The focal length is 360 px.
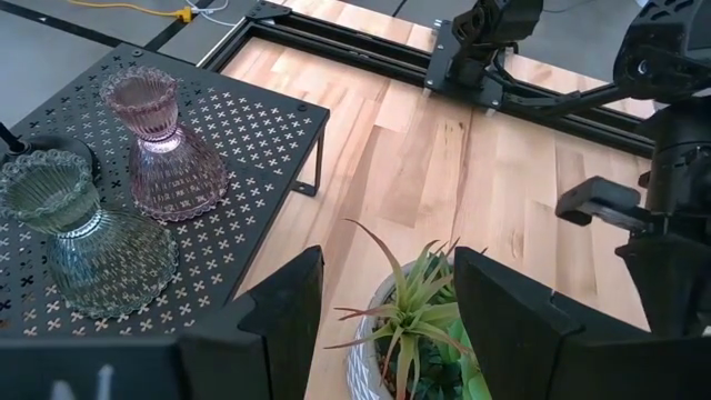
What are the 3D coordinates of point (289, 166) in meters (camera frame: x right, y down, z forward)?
(-0.057, -0.031, 0.295)

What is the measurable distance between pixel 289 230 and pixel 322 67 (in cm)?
30.7

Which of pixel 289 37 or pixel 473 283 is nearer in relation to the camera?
pixel 473 283

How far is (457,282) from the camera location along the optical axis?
10.2 centimetres

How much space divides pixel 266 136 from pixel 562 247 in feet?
1.28

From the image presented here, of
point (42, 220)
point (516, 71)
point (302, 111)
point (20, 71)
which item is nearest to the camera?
point (42, 220)

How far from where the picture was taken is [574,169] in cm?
54.0

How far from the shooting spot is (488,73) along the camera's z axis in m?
0.58

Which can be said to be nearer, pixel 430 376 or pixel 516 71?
pixel 430 376

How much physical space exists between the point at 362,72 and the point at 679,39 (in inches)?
16.20

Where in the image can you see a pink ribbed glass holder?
(164, 150)

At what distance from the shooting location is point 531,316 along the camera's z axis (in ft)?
0.22

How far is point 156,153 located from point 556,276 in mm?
439

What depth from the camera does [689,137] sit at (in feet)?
0.89

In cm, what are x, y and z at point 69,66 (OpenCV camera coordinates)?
(-134.9, -64.2, 166.2)

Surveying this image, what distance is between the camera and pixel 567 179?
526mm

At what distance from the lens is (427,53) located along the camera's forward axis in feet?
2.03

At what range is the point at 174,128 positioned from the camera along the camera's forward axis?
22.5cm
